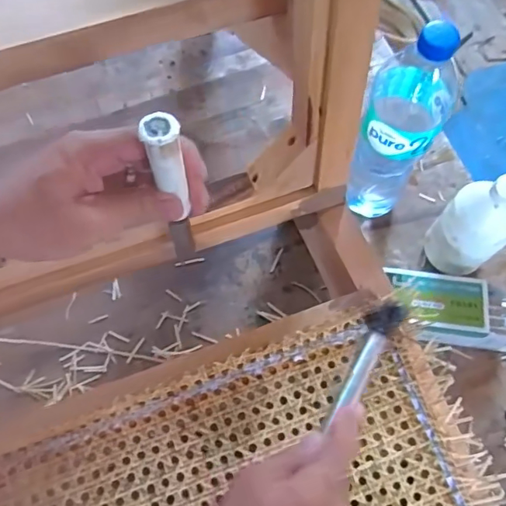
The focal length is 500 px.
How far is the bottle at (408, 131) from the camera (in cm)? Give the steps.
Opposite edges: (456, 26), (346, 203)
Physical size ≈ 22.1 cm
Size in pixels = √((456 - 346)² + (203 - 26)²) = 208 px
Distance from the camera = focal length · physical size / size in pixels = 500 · 22.1 / 208 = 53.1 cm
